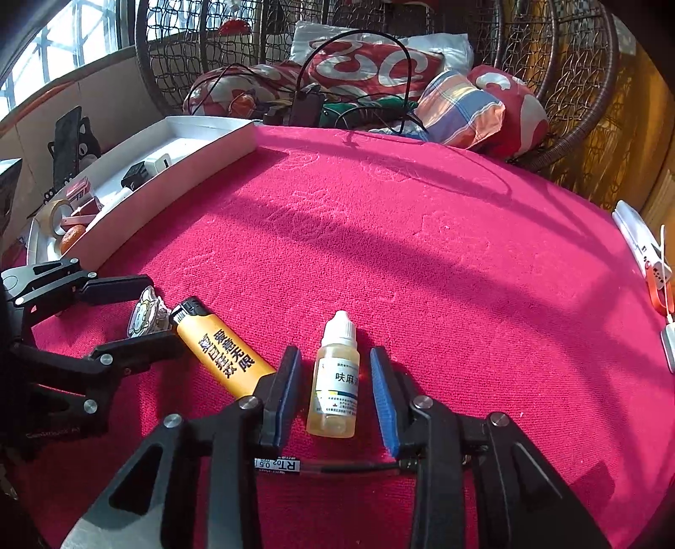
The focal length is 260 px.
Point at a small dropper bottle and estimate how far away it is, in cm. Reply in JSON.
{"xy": [331, 416], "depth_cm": 9.1}
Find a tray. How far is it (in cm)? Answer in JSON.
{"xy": [184, 142], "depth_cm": 31.9}
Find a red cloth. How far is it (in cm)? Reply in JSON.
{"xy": [493, 283], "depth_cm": 15.5}
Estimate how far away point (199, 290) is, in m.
0.154
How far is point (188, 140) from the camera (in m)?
0.321
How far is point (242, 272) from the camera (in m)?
0.163
